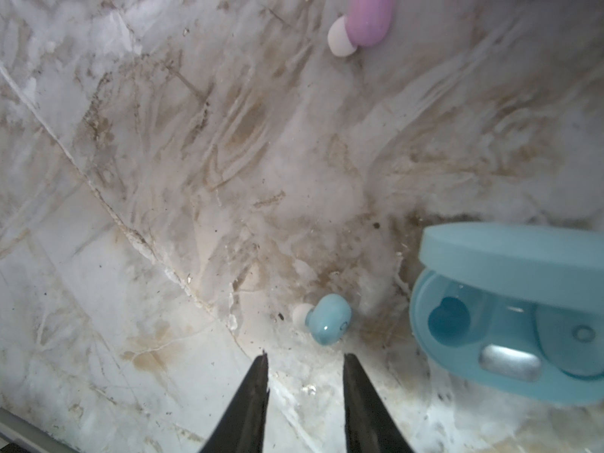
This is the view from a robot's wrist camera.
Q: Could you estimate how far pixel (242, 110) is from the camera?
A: Estimated at 12.6 centimeters.
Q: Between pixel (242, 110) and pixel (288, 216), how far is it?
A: Straight line: 5.5 centimeters.
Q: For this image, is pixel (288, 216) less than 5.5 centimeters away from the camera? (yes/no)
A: No.
